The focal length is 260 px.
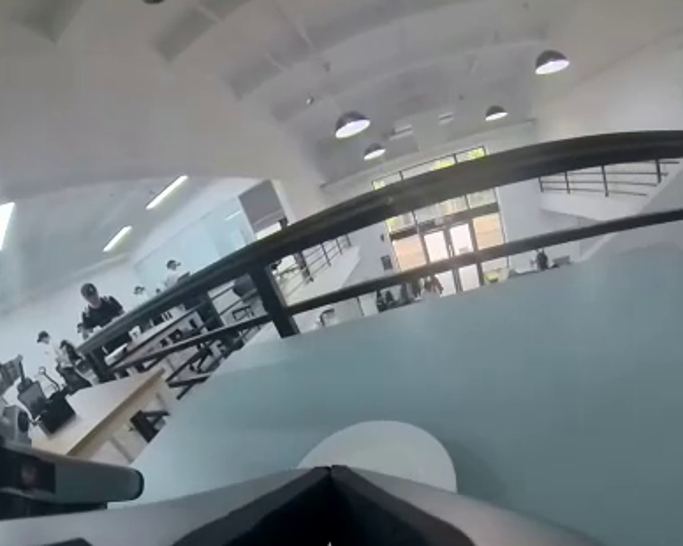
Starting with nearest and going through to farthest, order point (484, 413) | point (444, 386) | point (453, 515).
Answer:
point (453, 515), point (484, 413), point (444, 386)

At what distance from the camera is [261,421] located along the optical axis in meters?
0.35

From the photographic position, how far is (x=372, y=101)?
5.54m

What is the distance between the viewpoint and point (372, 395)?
0.33 meters

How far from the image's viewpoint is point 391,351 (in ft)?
1.39

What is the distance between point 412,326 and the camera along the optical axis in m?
0.48

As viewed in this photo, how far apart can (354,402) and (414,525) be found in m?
0.29

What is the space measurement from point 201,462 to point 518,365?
1.498ft

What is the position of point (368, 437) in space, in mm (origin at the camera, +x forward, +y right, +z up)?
(241, 30, -170)

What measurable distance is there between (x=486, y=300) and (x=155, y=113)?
347.3cm

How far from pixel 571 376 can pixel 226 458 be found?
45.0 cm

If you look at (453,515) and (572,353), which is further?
(572,353)

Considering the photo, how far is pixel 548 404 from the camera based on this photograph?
0.689ft

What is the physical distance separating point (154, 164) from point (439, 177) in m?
2.83

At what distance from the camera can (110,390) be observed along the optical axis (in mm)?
909

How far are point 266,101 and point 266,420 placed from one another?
546.2 centimetres

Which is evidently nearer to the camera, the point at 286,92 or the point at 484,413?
the point at 484,413

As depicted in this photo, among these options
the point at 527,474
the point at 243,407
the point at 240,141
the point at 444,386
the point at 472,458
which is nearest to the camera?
the point at 527,474

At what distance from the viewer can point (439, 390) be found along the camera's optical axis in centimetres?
29.3

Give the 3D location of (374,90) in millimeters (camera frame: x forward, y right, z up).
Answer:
(5210, 674, 3783)

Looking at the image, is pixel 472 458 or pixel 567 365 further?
pixel 567 365

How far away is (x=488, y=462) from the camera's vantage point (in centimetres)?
17.8

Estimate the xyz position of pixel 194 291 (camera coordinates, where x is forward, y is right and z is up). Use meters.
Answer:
(0.878, -0.524, -0.049)
